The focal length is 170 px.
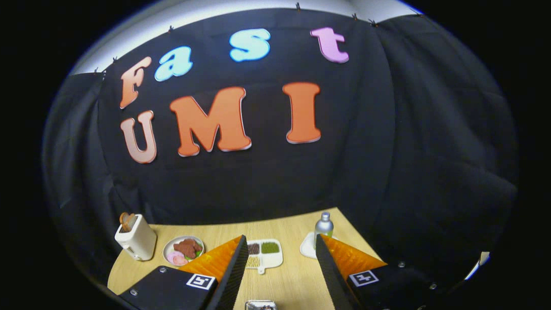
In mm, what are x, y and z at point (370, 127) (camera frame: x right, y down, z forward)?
(420, -149, 646)

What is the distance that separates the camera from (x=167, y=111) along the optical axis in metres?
0.617

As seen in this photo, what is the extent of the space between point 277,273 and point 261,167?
1.592 ft

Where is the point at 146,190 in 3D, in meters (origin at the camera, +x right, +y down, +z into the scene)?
(-0.777, 0.215, 0.756)

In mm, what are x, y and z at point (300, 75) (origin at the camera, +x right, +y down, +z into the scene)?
(98, -370, 596)

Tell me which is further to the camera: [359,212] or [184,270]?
[359,212]

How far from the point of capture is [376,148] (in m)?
0.671

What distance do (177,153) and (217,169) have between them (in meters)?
0.219

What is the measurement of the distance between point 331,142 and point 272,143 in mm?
251

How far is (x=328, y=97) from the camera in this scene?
623 mm

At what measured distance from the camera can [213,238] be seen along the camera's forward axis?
1.950 feet

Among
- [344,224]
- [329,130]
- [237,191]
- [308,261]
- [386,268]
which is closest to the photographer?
[386,268]

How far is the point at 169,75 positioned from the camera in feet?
1.854

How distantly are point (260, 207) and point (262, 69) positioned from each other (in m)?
0.723

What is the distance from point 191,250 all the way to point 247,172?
1.493 ft

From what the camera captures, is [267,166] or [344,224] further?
[267,166]

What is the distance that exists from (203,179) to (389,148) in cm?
90.4

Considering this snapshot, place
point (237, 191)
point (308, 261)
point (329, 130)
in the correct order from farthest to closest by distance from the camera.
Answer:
point (237, 191), point (329, 130), point (308, 261)

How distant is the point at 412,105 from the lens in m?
0.501

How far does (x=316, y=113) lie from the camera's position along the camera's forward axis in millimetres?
648

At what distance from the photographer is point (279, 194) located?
0.763 m

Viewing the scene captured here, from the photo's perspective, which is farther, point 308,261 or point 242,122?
point 242,122

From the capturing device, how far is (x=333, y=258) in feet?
0.277
